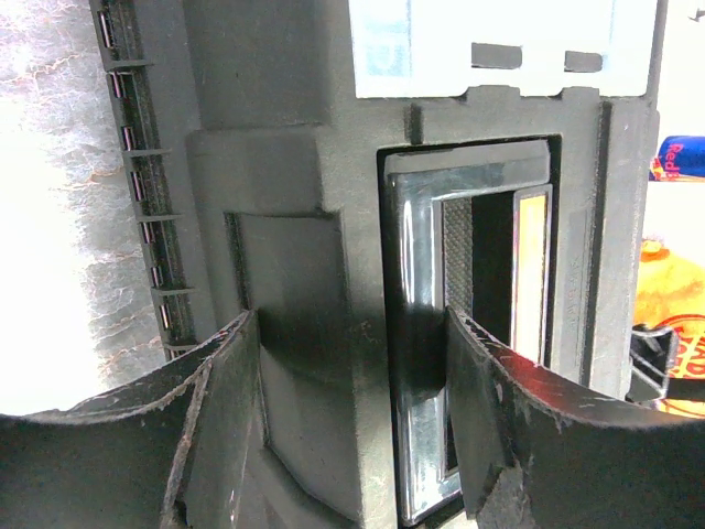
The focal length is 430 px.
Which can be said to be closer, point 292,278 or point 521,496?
point 521,496

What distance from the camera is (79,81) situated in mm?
236

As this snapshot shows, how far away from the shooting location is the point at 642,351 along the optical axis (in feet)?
1.155

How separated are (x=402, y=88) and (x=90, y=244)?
0.222 metres

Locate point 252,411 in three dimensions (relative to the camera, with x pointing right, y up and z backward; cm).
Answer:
(-3.4, -4.7, -13.9)

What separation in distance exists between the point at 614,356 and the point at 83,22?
1.053 ft

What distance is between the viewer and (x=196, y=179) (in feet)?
0.494

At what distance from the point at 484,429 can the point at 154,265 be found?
5.75 inches

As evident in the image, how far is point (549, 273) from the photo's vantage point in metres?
0.160

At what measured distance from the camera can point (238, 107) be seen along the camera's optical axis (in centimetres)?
12.9

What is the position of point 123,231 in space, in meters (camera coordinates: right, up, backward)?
(-0.144, 0.021, -0.262)

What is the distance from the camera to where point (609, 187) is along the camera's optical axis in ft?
0.546

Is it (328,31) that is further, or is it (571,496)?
(328,31)

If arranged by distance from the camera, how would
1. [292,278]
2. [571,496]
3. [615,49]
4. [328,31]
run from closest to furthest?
[571,496] < [328,31] < [292,278] < [615,49]

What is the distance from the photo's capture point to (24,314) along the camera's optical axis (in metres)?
0.242

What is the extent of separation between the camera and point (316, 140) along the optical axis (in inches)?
4.18

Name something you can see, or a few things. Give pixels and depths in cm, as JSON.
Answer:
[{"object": "glossy handle", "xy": [419, 364], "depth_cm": 13.1}]

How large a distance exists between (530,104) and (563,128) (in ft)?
0.064
